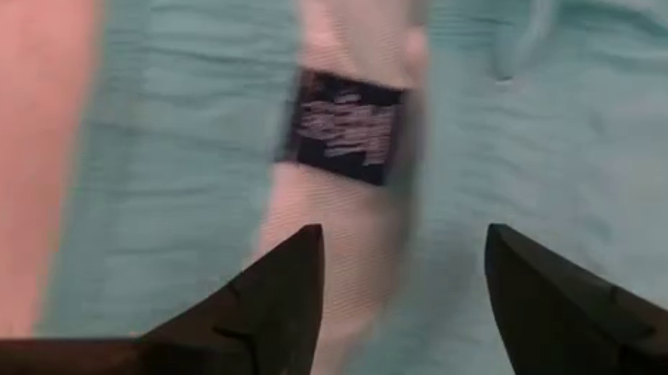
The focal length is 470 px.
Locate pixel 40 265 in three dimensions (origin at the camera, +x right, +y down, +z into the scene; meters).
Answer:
(-0.076, 0.020, 0.125)

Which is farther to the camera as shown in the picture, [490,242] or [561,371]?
[490,242]

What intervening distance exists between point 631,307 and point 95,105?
0.127 m

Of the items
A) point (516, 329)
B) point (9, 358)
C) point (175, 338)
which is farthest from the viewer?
point (516, 329)

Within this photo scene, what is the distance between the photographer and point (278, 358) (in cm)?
8.0

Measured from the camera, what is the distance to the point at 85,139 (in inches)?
4.92

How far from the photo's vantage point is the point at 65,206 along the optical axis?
12.5cm

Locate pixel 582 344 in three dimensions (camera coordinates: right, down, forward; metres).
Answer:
(0.038, 0.024, 0.071)

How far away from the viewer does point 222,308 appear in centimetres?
6.7

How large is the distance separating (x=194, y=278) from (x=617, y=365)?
0.335ft

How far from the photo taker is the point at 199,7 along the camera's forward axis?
0.127 metres

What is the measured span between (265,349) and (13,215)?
90 mm

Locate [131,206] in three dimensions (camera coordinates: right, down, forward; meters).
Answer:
(-0.054, 0.005, 0.126)

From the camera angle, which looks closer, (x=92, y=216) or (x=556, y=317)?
(x=556, y=317)

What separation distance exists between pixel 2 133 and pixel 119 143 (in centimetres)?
2.8

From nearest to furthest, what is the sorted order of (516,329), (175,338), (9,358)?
(9,358) < (175,338) < (516,329)

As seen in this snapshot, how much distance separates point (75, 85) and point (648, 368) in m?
0.136

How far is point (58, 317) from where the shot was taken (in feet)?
0.412

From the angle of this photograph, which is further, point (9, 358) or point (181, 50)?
point (181, 50)

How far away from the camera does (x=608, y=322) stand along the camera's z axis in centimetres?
6.5

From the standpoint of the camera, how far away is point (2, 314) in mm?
124

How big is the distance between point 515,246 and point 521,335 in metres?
0.018

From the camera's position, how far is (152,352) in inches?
1.64
